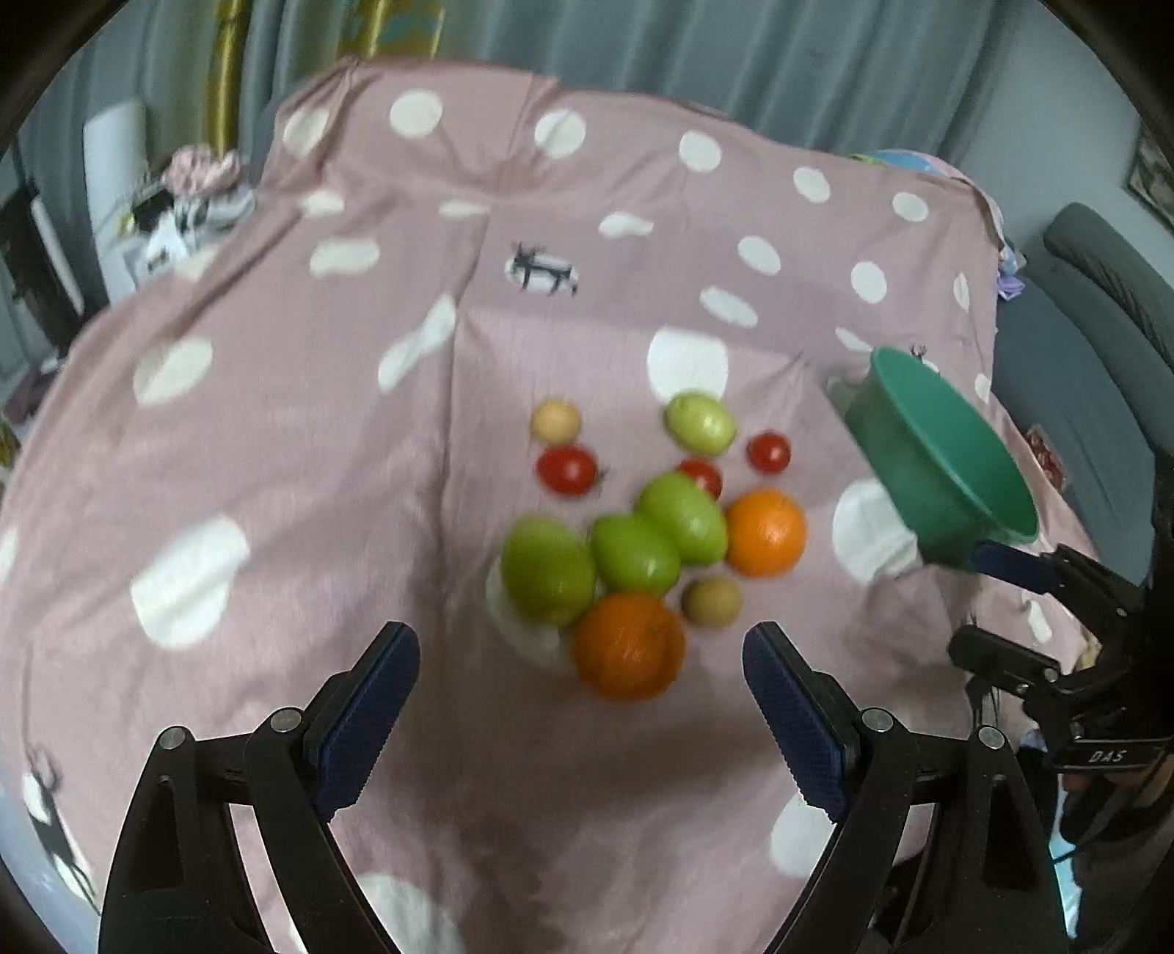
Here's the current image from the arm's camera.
The paler green fruit at (548, 571) is at a depth of 168 millimetres.
Seen from the camera, the pink dotted bedsheet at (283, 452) lies at a depth of 201 millimetres.
The paler green fruit at (548, 571) is approximately 38 millimetres in width.
